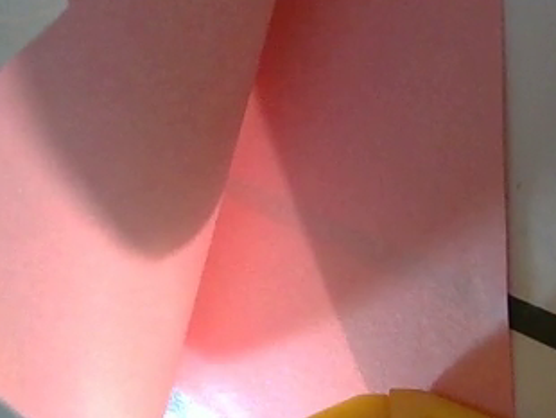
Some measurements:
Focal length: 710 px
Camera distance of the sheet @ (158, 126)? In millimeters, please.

Maybe 90 mm.

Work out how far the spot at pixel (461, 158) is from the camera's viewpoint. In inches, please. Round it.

It's about 3 in away.

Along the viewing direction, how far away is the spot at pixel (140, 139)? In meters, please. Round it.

About 0.09 m.

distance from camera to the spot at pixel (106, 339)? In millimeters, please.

It's 110 mm away.

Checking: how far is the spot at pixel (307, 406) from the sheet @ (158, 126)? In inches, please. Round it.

Around 2 in.

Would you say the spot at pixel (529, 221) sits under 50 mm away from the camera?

No.

